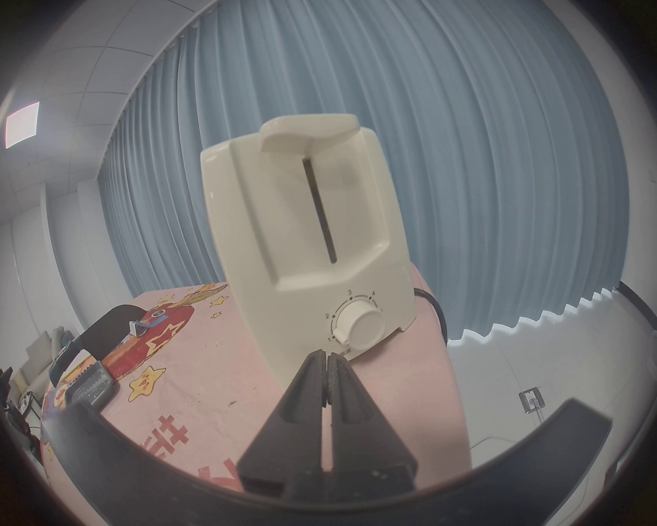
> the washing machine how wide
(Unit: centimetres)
The camera can't see the washing machine from here.
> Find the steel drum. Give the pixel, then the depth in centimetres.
The camera can't see the steel drum from here.
> Where in the image can you see the lever?
(310, 131)
> Give a pixel on the dial, and its distance along the optical axis in centimetres.
(358, 326), 10.1 centimetres
